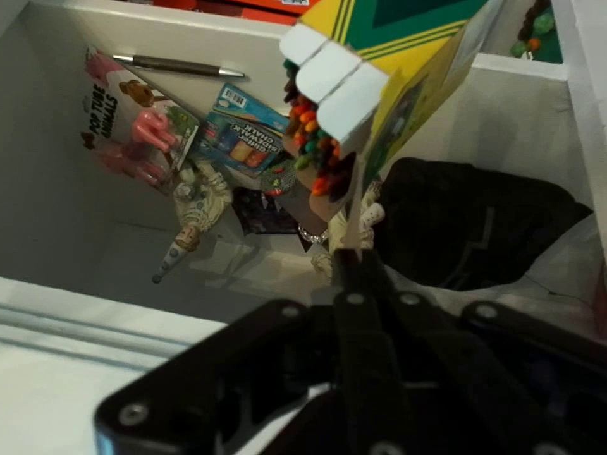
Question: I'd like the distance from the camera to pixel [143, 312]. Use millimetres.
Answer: roughly 250 mm

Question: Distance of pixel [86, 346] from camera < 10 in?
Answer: yes

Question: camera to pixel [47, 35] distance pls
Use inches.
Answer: roughly 18.0 in

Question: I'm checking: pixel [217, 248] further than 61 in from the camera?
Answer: no

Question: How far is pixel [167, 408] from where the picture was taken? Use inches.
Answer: roughly 3.3 in

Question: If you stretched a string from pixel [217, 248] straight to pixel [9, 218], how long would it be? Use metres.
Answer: roughly 0.331 m

